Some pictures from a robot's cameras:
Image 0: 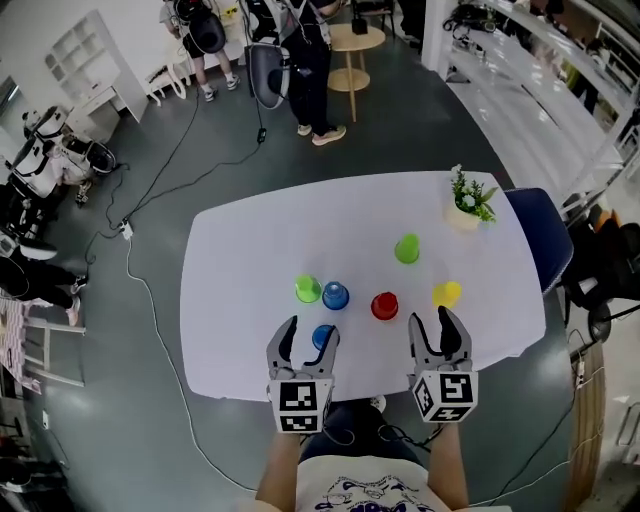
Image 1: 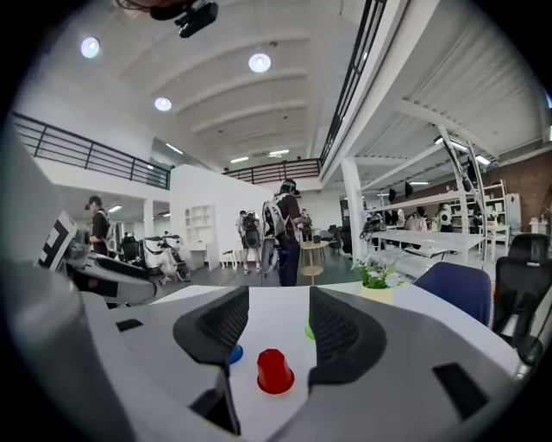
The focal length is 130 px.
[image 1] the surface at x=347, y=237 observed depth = 3.68 m
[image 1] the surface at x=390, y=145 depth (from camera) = 2.27 m
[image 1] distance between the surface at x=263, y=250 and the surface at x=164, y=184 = 5.31 m
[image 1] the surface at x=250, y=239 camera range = 2.97 m
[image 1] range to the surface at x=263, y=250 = 1.70 m
